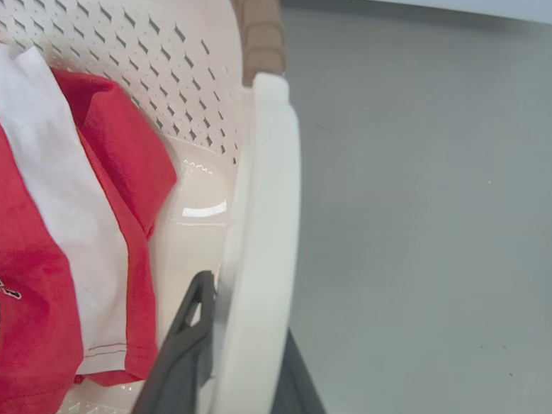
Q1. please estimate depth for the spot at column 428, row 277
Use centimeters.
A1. 23.1 cm, roughly.

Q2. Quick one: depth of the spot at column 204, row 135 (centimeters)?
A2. 18.2 cm.

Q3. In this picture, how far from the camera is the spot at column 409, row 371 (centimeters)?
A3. It's roughly 22.3 cm from the lens.

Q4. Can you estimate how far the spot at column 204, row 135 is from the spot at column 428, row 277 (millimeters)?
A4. Approximately 162 mm.

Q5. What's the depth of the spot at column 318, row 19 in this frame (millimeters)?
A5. Depth: 254 mm.

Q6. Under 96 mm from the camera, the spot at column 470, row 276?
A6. no

